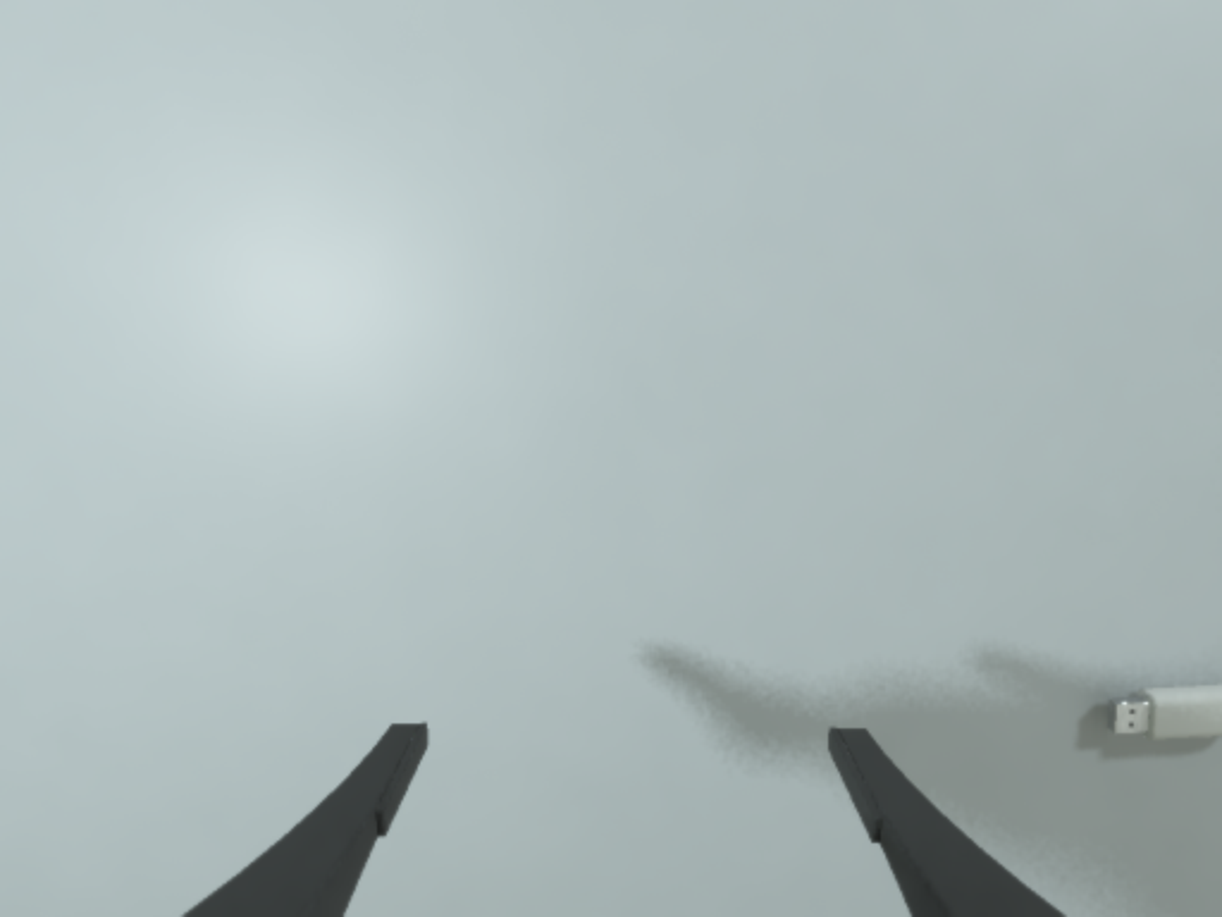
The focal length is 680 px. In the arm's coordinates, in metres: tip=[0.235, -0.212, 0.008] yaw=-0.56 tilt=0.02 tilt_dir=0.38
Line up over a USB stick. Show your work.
USB stick: at (1168, 712)
Going straight down, the gripper lands at: (623, 583)
Offset right in the image ≈ 0.196 m
Offset up in the image ≈ -0.045 m
Image right, in the arm's axes = (cos(yaw), sin(yaw)) = (cos(-0.56), sin(-0.56)) = (0.847, -0.531)
Image up, in the arm's axes = (-sin(yaw), cos(yaw)) = (0.531, 0.847)
Move = offset right × image right + offset up × image up = 0.196 × (0.847, -0.531) + (-0.045) × (0.531, 0.847) = (0.142, -0.142) m
Goal = tip + move = (0.235, -0.212) + (0.142, -0.142) = (0.377, -0.354) m
Length of the move = √(0.142² + (-0.142)²) = 0.201 m
Lined up before moving (within 0.02 m)? 0.201 ≥ 0.02, so no
